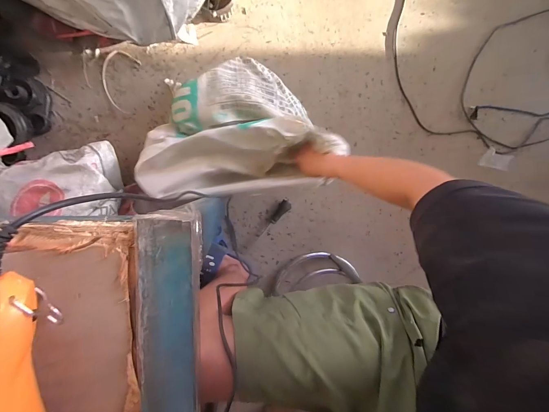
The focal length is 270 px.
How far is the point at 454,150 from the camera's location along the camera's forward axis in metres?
1.041

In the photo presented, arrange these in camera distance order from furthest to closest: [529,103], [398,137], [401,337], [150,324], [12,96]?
[529,103]
[398,137]
[12,96]
[401,337]
[150,324]

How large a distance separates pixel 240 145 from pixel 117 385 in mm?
497

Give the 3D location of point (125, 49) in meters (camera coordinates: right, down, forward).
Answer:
(-0.491, -0.516, 0.884)

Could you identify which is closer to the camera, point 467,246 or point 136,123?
point 467,246

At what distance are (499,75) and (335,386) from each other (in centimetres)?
137.6

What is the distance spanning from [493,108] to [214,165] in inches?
45.44

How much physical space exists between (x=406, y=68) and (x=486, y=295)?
1.106 m

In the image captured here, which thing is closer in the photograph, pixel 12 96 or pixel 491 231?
pixel 491 231

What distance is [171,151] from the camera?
59.9 cm

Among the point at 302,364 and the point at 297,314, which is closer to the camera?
the point at 302,364

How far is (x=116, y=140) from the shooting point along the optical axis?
2.926ft

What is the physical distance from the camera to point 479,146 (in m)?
1.113

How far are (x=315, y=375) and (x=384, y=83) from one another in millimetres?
1037

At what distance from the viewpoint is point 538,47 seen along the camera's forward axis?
1134 mm

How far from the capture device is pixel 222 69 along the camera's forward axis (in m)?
0.711

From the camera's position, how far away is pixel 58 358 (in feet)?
0.657

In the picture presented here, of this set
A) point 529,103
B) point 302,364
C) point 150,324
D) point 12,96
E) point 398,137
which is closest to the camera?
point 150,324

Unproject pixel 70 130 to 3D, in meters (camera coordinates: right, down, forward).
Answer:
(-0.677, -0.251, 0.889)

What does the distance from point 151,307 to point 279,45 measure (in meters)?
1.006

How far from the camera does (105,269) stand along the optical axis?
0.203 metres

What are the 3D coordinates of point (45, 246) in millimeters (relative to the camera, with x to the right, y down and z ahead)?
(-166, 30, 194)

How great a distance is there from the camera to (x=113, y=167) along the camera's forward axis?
0.678m
